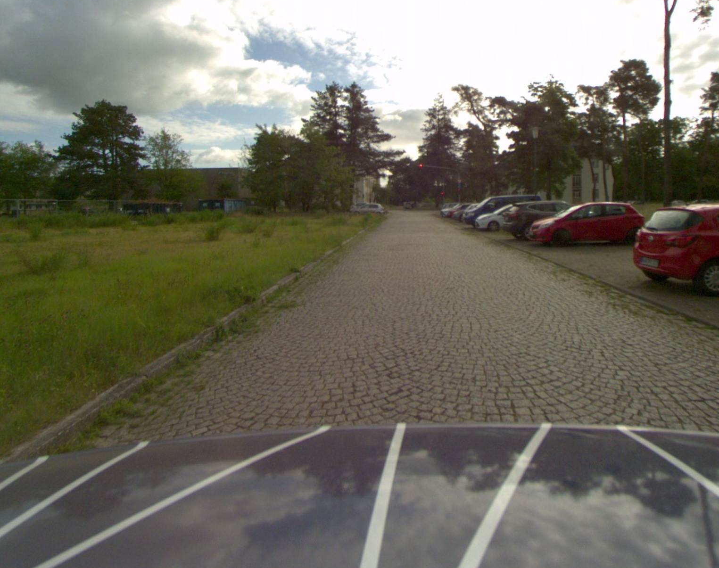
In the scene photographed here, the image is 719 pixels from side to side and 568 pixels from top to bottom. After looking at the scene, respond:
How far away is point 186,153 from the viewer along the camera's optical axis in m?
73.5

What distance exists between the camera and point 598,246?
1498 centimetres

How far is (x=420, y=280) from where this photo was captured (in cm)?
932

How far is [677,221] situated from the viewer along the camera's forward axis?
688 cm

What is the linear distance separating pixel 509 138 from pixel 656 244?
41337 millimetres

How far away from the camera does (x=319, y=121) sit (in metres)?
66.9

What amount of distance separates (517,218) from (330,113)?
5345cm

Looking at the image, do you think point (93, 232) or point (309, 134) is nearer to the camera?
point (93, 232)

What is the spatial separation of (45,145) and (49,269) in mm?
82633

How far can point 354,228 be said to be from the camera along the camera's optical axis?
24249 mm

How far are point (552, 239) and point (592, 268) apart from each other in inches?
149

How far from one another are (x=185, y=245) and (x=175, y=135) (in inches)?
2586

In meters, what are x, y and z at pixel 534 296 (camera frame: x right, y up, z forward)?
(3.08, -0.21, 7.34)

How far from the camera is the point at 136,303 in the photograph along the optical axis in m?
7.34

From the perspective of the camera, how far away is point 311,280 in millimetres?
9960

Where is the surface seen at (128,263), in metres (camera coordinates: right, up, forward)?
(-6.01, 0.64, 12.16)

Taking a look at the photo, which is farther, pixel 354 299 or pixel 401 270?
pixel 401 270

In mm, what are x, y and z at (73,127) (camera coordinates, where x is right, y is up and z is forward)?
(-43039, 24116, 66975)

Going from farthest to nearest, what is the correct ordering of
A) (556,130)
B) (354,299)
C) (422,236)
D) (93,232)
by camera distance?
(556,130), (93,232), (422,236), (354,299)

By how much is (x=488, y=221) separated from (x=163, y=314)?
19.4m

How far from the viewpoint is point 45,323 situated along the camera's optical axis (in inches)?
248

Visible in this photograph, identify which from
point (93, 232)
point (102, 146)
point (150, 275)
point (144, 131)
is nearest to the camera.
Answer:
point (150, 275)

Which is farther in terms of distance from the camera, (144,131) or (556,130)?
(144,131)
